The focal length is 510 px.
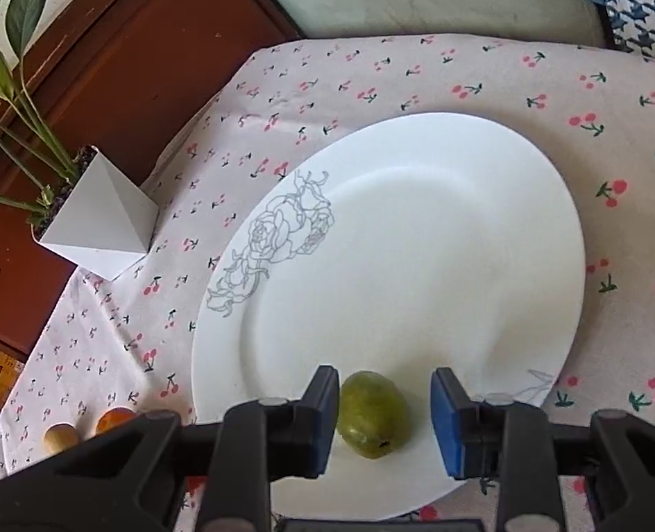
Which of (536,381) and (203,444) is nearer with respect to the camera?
(203,444)

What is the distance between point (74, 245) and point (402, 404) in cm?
30.3

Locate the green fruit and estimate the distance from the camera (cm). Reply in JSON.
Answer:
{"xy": [373, 414], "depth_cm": 17.9}

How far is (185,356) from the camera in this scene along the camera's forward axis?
309 millimetres

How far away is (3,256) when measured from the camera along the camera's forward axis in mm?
425

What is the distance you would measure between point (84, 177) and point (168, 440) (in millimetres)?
339

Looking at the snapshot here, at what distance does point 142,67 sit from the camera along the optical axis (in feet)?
1.447

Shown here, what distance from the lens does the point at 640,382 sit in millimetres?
153

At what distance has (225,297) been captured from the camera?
0.288m

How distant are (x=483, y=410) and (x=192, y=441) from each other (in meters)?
0.057

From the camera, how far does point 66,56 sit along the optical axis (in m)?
0.392

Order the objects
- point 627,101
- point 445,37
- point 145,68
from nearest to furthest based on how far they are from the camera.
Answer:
point 627,101, point 445,37, point 145,68

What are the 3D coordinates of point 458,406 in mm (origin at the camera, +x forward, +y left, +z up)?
(105, -27, -30)

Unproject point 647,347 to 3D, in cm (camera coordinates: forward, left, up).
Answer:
(15.7, -11.3, -3.0)

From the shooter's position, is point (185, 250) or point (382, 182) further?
point (185, 250)

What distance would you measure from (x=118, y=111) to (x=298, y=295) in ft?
0.985

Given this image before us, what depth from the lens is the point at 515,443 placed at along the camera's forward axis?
78 millimetres

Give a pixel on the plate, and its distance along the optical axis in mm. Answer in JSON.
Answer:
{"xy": [456, 243], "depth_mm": 223}

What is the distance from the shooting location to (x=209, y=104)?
0.489 meters
